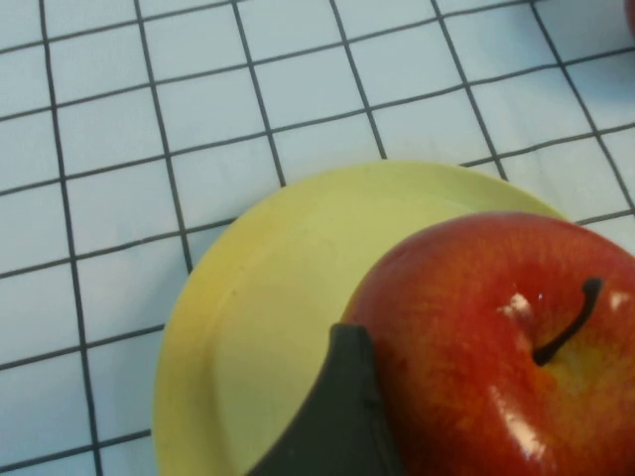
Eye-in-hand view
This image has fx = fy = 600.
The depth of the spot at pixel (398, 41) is 304 mm.
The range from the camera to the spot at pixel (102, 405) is 248 mm.
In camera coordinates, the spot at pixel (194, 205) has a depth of 278 mm.
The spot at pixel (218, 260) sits 250 mm from the camera.
